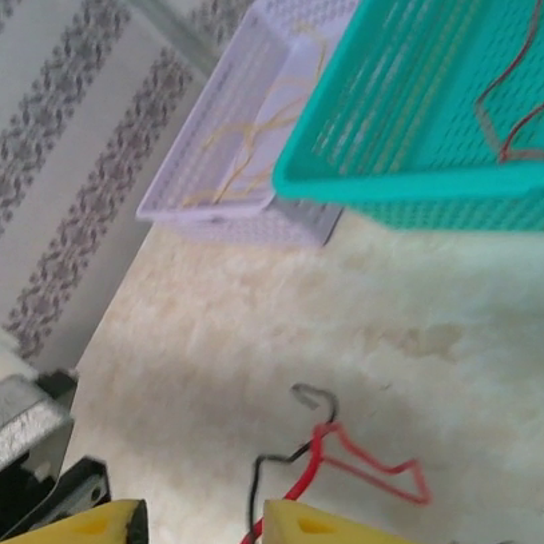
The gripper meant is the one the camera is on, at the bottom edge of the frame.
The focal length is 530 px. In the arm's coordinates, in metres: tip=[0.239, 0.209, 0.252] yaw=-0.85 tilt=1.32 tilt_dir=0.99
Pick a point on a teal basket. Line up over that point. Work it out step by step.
Teal basket: pixel (385, 143)
Where the gripper would land: right of the picture
Offset right in the picture ≈ 0.023 m, after correcting for the viewing angle (in raw pixels, the point is left of the landing spot)
Offset up in the picture ≈ 0.359 m
Picture right, in the arm's axes = (cos(yaw), sin(yaw)) = (cos(-0.85), sin(-0.85)) = (0.660, -0.751)
Picture up, in the arm's axes = (-sin(yaw), cos(yaw)) = (0.751, 0.660)
Move = offset right · picture right + offset up · picture up = 0.023 · (0.660, -0.751) + 0.359 · (0.751, 0.660) = (0.285, 0.220) m
Target = tip + move = (0.239, 0.209) + (0.285, 0.220) = (0.524, 0.429) m
Length of the move = √(0.285² + 0.220²) = 0.360 m
Lined up before the move (within 0.02 m)? 0.360 ≥ 0.02, so no
